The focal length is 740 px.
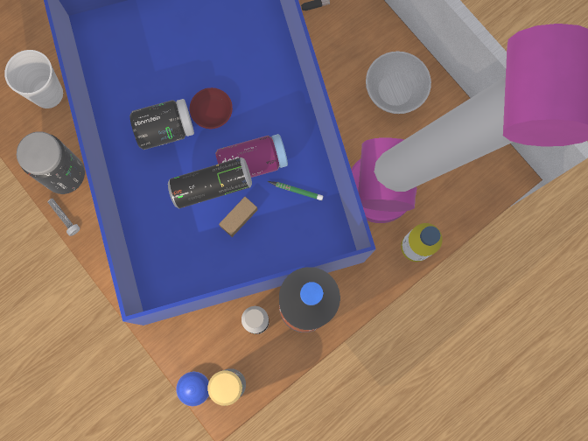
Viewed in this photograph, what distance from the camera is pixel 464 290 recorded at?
6.425ft

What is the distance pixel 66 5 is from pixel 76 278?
833 mm

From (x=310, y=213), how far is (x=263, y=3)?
41.1 cm

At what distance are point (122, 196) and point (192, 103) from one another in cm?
20.9

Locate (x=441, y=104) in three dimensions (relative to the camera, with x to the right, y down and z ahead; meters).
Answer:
(0.270, -0.212, 1.358)

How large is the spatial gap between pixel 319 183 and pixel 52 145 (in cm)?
46.1

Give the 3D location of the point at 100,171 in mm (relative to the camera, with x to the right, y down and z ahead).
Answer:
(-327, -82, 1241)

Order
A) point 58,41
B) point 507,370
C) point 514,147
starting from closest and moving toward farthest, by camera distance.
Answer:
point 58,41 → point 514,147 → point 507,370

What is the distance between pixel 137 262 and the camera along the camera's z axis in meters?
1.294

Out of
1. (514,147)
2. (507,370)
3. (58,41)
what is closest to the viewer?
(58,41)

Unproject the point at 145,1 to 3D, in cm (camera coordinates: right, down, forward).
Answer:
(-27.8, -41.1, 138.0)

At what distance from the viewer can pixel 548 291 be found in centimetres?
196.2

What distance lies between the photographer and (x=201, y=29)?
4.501 feet

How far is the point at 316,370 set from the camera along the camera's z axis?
1.915 m

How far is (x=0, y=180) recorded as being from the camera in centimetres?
198.8

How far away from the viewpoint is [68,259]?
195.4cm

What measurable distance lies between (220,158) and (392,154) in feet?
1.027

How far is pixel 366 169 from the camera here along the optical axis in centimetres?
119.6

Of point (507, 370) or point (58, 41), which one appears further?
point (507, 370)

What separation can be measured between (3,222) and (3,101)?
707 millimetres

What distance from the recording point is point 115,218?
49.90 inches

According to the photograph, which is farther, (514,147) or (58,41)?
(514,147)
